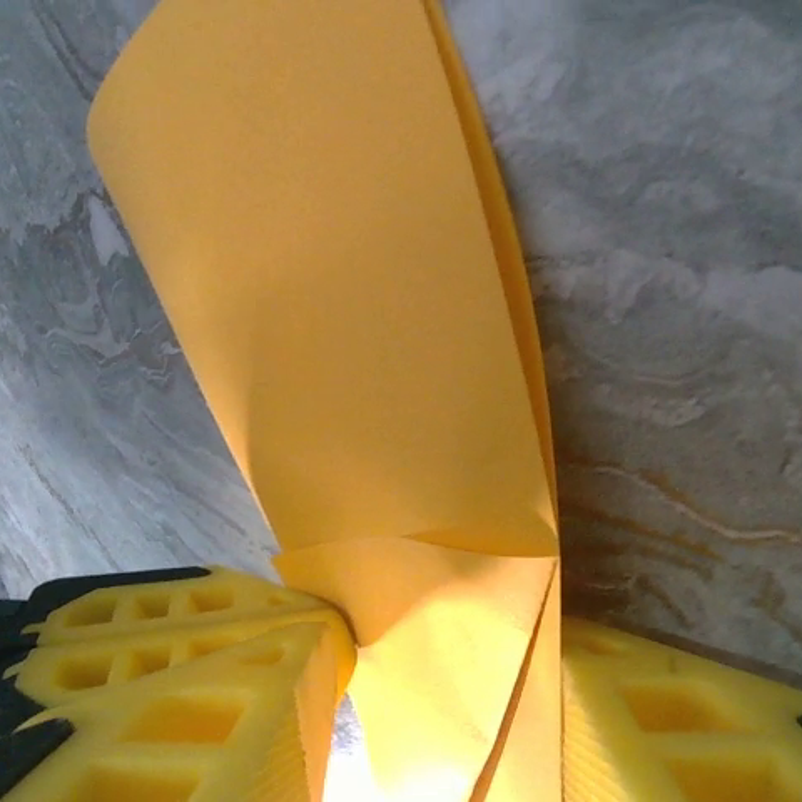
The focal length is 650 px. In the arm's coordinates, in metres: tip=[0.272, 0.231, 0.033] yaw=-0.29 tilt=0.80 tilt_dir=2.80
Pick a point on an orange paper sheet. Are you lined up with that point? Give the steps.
Orange paper sheet: pixel (293, 154)
Going straight down, the gripper lands at: (503, 596)
Gap right in the image ≈ -0.041 m
Gap up in the image ≈ 0.065 m
Image right, in the arm's axes = (cos(yaw), sin(yaw)) = (cos(-0.29), sin(-0.29)) = (0.958, -0.286)
Image up, in the arm's axes = (-sin(yaw), cos(yaw)) = (0.286, 0.958)
Move = gap right · image right + gap up · image up = -0.041 · (0.958, -0.286) + 0.065 · (0.286, 0.958) = (-0.021, 0.074) m
Target = tip + move = (0.272, 0.231) + (-0.021, 0.074) = (0.251, 0.305) m
Length of the move = √((-0.021)² + 0.074²) = 0.077 m
Lined up (within 0.02 m)? 0.077 ≥ 0.02, so no
